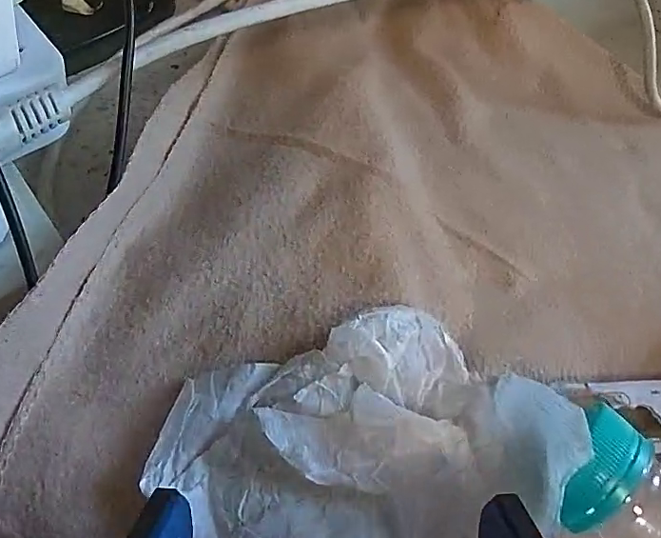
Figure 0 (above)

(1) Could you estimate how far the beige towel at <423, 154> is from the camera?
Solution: 23 centimeters.
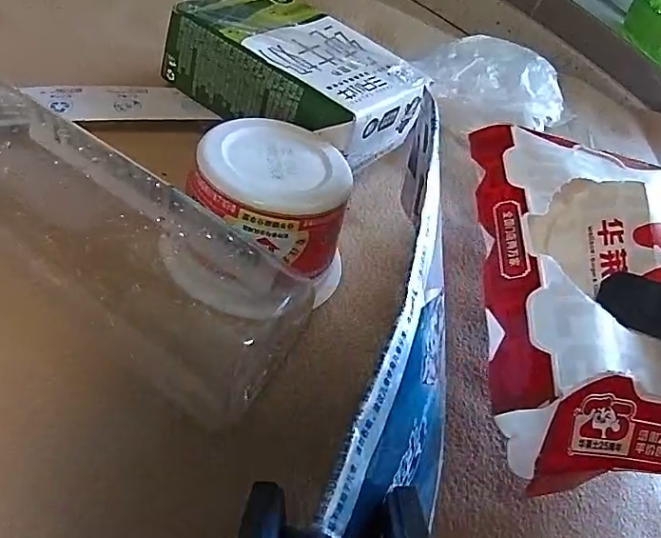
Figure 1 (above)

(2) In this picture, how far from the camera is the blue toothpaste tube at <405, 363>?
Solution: 13 centimeters.
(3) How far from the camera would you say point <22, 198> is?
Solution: 20 centimeters.
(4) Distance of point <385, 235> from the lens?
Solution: 26 centimeters.
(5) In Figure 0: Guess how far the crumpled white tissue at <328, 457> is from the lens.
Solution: 14 centimeters.
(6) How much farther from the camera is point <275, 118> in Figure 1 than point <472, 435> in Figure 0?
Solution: 9 centimeters.
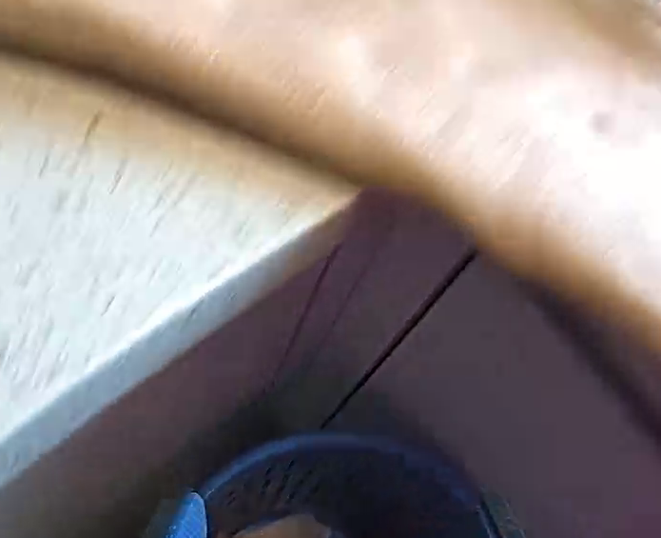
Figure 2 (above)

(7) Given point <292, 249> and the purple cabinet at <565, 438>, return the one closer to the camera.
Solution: Point <292, 249>.
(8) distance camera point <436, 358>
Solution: 37 centimeters.
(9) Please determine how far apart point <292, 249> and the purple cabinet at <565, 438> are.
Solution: 22 centimeters.
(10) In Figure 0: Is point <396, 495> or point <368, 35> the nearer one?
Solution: Point <396, 495>.
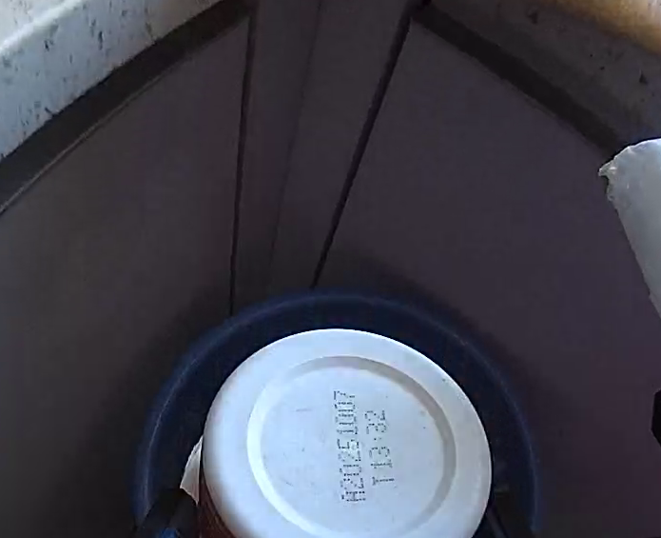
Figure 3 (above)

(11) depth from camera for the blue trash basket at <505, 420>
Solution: 36 centimeters.
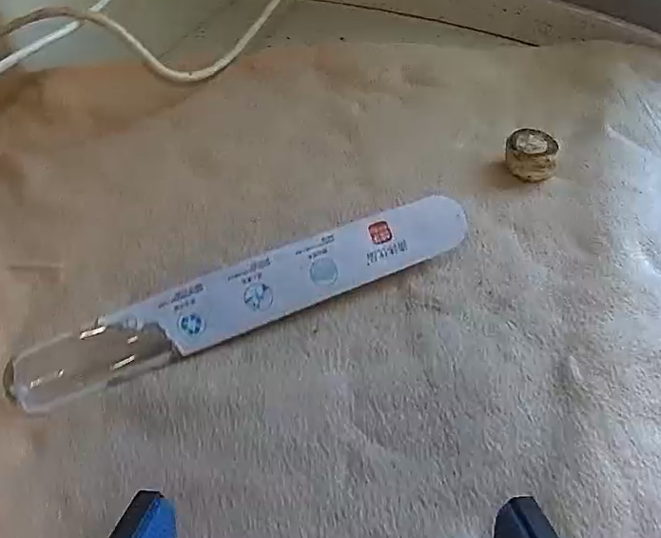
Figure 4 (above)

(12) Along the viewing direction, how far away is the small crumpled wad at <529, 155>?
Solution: 31 centimeters.
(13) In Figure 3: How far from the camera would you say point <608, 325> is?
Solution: 30 centimeters.
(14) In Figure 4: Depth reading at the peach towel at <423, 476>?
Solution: 20 centimeters.
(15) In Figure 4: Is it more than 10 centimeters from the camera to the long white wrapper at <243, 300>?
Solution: Yep.
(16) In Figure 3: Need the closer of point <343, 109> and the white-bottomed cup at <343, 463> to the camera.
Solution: The white-bottomed cup at <343, 463>.
